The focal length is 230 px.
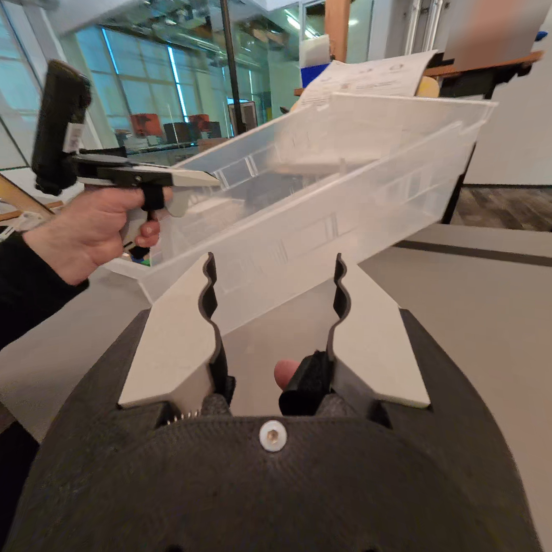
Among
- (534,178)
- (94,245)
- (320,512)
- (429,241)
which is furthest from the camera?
(534,178)

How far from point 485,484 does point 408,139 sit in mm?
283

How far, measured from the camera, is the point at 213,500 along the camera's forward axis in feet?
0.134

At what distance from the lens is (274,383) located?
26.6 centimetres

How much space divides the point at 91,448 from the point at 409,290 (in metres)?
0.433

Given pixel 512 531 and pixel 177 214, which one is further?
pixel 177 214

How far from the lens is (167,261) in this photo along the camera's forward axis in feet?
0.481

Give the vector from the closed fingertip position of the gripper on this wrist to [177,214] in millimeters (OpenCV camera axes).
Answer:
(-133, -69, 159)

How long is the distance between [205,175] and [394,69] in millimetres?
552

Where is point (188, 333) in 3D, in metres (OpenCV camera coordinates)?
(-0.030, 0.019, 0.078)

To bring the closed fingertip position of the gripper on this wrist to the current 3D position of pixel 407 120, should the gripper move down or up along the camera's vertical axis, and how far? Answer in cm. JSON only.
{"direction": "up", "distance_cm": 14.1}

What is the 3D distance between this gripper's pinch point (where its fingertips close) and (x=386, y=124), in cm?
22.4

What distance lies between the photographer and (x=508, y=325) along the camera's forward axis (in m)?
0.311

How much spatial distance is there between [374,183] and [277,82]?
225.37 inches

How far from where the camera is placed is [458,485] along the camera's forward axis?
0.150 ft

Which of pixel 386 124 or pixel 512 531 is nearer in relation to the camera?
pixel 512 531

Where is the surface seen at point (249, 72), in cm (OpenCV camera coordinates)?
(-54.3, -410.7, 467.6)

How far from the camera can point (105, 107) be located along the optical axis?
4.256 meters

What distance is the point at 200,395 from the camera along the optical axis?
0.223 feet

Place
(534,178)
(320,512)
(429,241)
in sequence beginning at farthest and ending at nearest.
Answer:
1. (534,178)
2. (429,241)
3. (320,512)

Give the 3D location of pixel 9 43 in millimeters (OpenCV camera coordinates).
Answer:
(-3903, -3410, 3397)

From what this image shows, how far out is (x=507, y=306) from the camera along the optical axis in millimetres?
341

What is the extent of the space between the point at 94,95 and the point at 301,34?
361.7cm

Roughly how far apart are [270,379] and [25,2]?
597.9 cm

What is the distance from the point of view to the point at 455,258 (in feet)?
1.531

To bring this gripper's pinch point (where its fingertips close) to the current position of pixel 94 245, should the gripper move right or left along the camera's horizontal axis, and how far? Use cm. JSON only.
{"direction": "left", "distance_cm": 21.8}

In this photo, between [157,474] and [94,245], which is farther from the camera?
[94,245]
